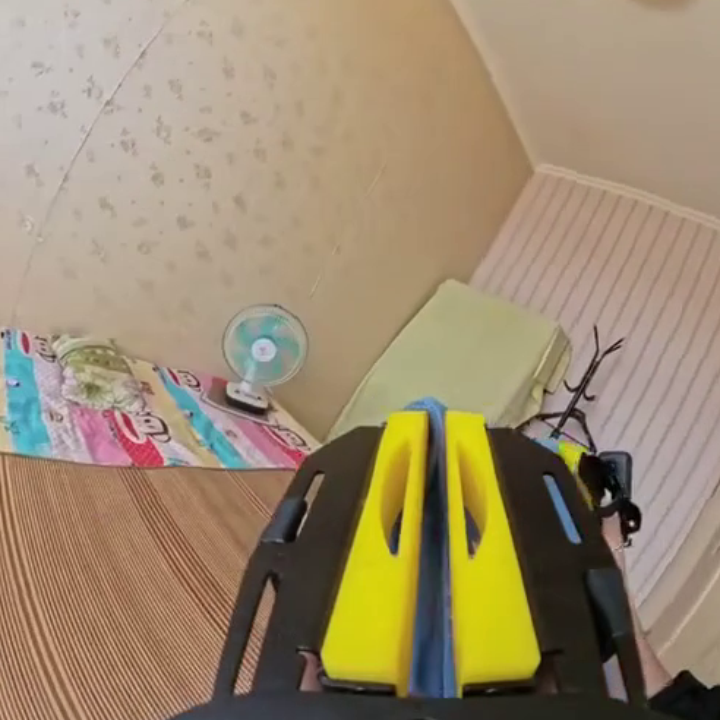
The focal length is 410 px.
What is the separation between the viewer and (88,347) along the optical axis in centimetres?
121.7

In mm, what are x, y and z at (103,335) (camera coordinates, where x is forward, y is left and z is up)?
(1360, 918, 110)

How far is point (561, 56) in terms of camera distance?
1.608 meters

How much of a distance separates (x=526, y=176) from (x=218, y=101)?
6.600 ft

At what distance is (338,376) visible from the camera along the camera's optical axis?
220.3 centimetres

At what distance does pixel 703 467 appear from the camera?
5.223 ft

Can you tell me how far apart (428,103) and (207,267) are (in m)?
1.268

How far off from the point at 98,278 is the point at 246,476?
84.9 cm

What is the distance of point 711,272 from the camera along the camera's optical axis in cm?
177.6

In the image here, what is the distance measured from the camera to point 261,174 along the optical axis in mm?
1526

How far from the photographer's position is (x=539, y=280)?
231.3cm

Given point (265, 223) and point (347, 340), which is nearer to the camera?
point (265, 223)

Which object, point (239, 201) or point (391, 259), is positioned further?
point (391, 259)

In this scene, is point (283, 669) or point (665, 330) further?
point (665, 330)

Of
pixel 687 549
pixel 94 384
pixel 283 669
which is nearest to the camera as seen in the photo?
pixel 283 669

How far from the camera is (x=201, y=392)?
1.529 metres

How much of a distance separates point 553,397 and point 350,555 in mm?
2294

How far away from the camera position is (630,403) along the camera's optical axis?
189.0 centimetres

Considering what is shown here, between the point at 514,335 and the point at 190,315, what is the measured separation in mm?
1525

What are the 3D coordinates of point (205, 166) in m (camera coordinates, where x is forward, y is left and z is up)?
(1.378, 0.563, 0.690)

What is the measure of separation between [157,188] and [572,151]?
2.244 meters

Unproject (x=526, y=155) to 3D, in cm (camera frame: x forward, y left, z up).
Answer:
(241.0, -101.3, 136.6)

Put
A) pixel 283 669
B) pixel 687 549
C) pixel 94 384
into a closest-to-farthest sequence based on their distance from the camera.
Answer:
pixel 283 669, pixel 94 384, pixel 687 549
